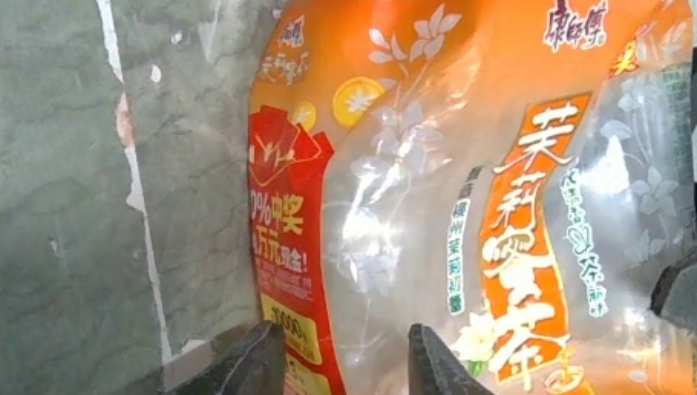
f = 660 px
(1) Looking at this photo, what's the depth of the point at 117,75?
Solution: 0.131 metres
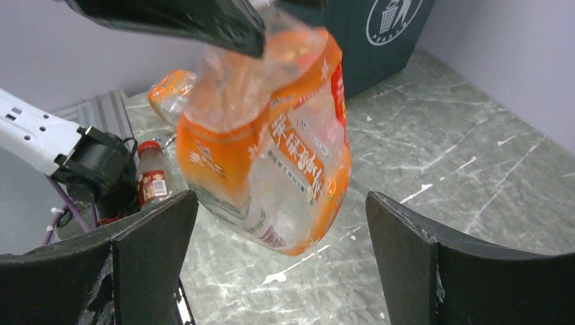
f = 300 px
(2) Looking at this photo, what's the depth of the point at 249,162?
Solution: 0.128 metres
